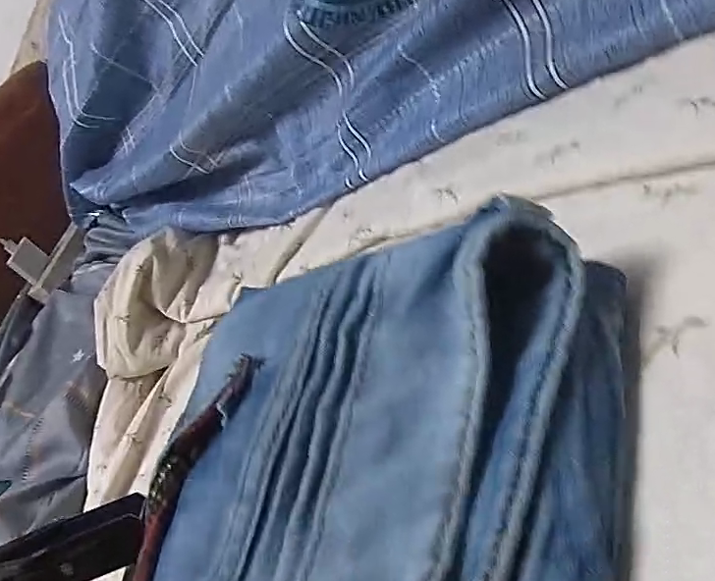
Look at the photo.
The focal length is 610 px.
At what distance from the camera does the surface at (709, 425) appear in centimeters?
12.6

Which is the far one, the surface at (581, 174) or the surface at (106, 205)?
surface at (106, 205)

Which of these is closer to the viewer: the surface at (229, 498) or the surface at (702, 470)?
surface at (702, 470)

